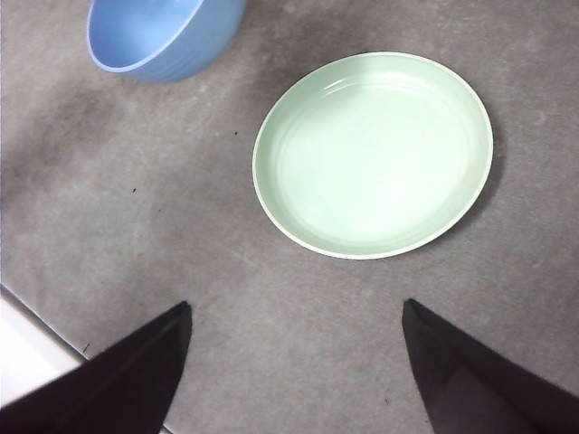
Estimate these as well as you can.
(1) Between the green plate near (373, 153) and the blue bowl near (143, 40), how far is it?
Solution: approximately 22.6 cm
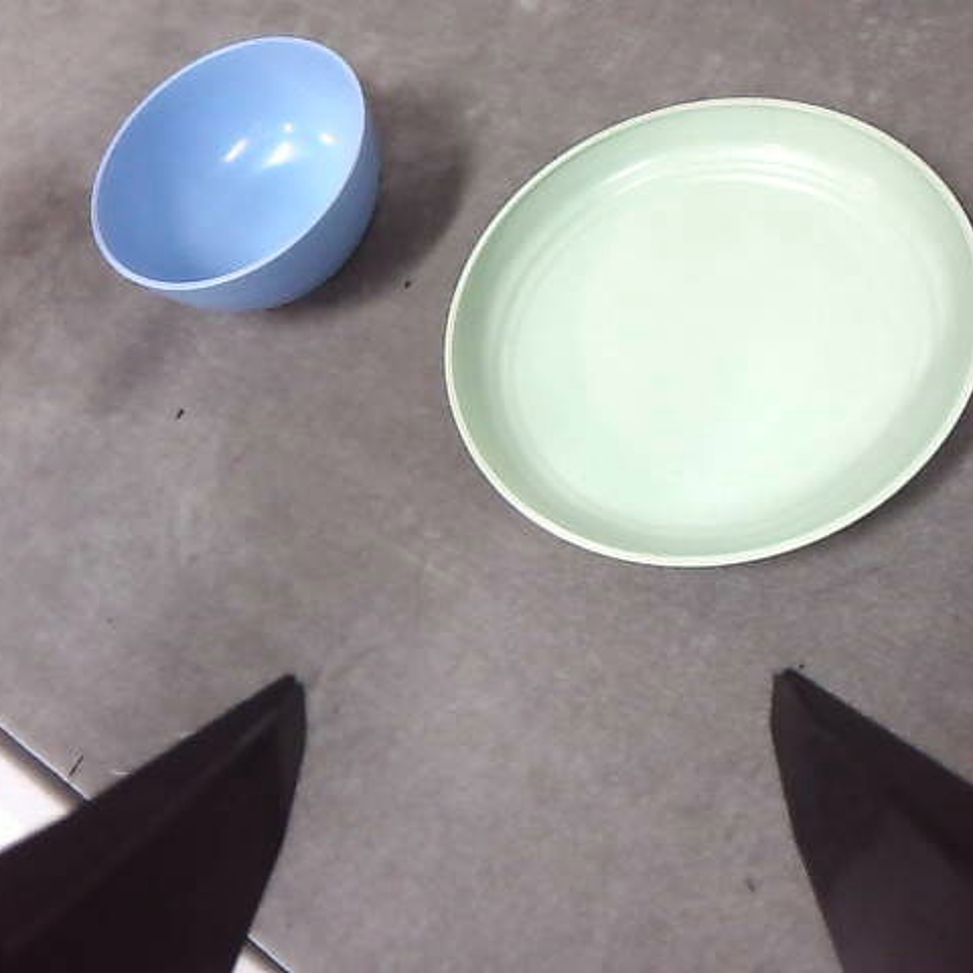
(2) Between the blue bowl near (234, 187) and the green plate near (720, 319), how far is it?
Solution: approximately 25.3 cm
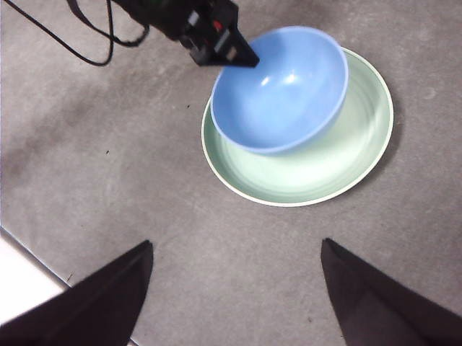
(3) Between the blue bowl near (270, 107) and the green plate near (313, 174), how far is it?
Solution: approximately 9.2 cm
